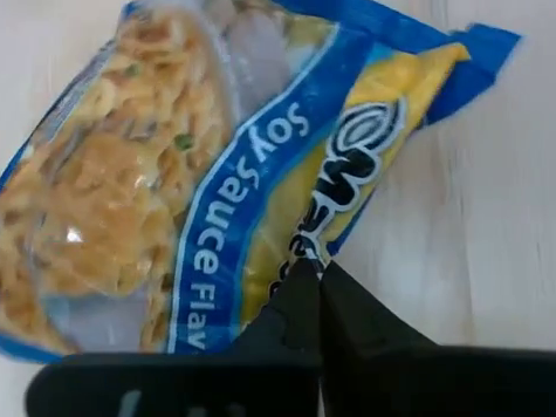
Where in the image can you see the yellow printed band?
(333, 221)

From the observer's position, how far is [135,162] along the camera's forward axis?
9.0 centimetres

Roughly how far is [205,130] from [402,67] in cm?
5.9

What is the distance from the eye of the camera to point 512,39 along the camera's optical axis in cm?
13.1

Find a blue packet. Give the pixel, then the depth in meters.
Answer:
[163, 197], 0.091 meters

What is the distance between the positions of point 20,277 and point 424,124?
0.12 metres

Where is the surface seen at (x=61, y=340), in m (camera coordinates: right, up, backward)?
(-0.050, -0.030, -0.086)

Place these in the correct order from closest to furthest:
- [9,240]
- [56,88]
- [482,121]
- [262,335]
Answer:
[262,335], [9,240], [482,121], [56,88]

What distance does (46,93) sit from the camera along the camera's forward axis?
0.15m

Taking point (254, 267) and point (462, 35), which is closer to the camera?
point (254, 267)

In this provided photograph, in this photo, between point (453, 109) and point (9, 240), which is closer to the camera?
point (9, 240)

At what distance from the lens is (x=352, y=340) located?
0.06 m

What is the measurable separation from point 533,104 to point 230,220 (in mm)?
108

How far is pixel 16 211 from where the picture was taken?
87 millimetres

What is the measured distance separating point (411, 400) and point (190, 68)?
86 millimetres

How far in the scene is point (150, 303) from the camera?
90 mm

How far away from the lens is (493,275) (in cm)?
11.9

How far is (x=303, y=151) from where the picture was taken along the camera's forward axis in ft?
0.33

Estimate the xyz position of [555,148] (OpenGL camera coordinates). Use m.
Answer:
(0.090, 0.019, -0.123)
